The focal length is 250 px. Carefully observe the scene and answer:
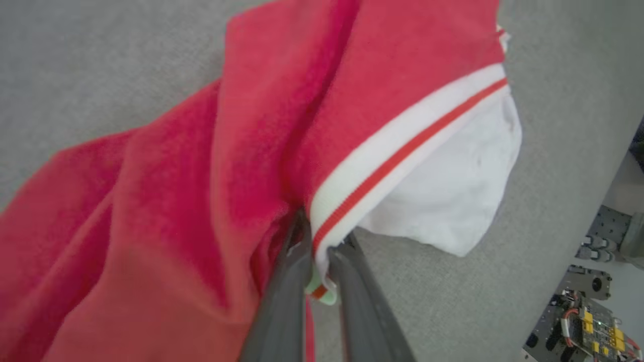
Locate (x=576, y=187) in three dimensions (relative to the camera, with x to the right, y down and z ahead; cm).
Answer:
(22.3, 1.1, 20.5)

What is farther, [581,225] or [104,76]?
[581,225]

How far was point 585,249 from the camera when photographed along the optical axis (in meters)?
0.204

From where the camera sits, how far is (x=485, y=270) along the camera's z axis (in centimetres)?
17.8

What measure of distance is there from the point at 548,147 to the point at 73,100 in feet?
1.134

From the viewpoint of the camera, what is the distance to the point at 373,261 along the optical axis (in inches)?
6.26

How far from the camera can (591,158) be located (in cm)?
21.2

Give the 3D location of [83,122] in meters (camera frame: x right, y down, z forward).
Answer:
(-0.141, -0.031, 0.141)

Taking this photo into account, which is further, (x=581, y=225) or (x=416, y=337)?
(x=581, y=225)

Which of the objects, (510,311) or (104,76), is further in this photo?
(510,311)

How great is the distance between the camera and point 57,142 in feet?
0.454

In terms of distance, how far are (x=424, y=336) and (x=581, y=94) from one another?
256 mm

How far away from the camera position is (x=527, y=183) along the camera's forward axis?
19.2 cm

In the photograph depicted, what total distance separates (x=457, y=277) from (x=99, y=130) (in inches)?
9.84

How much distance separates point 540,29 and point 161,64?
0.309 m

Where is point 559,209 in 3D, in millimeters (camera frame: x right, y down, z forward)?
(200, 30, 199)

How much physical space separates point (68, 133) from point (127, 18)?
8.0cm

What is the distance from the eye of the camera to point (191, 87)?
5.94 inches

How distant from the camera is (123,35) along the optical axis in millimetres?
149

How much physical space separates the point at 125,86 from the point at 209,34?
61 millimetres

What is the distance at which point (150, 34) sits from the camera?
0.497ft
